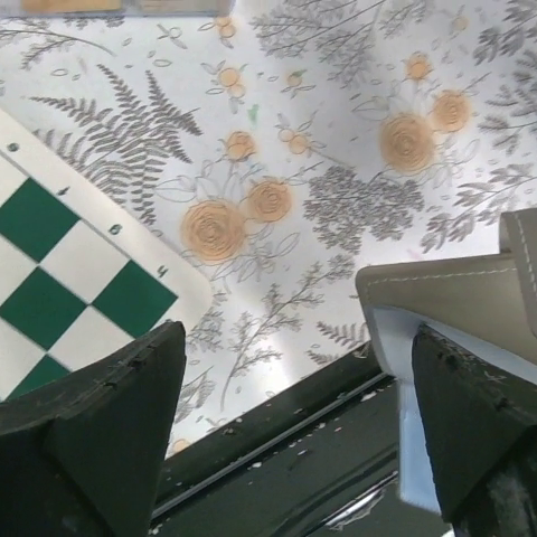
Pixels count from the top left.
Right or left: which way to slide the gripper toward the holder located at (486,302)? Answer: right
